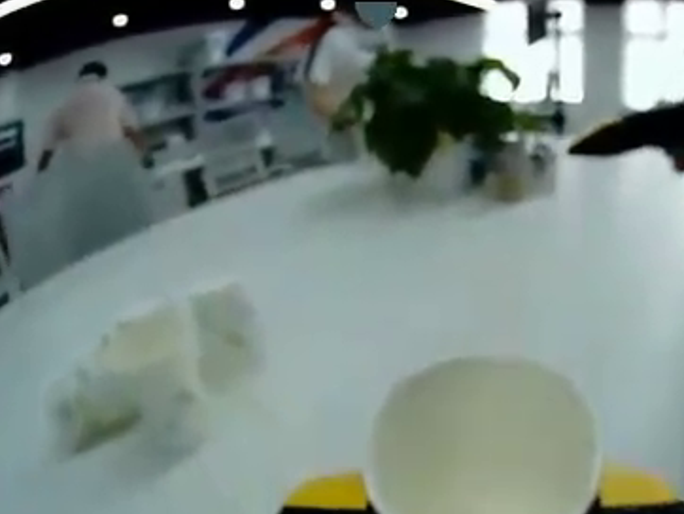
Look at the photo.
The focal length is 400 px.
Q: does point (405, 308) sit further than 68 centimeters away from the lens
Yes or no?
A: No
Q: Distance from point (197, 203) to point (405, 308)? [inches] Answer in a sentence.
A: The segment joining point (405, 308) and point (197, 203) has a length of 103.4 inches.
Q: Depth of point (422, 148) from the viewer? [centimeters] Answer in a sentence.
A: The distance from the camera to point (422, 148) is 68.4 centimeters.
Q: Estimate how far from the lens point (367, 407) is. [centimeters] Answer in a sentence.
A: The estimated depth of point (367, 407) from the camera is 27.1 centimeters.
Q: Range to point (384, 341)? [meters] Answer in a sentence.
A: The distance between the lens and point (384, 341) is 0.343 meters.
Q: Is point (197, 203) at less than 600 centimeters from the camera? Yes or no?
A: Yes
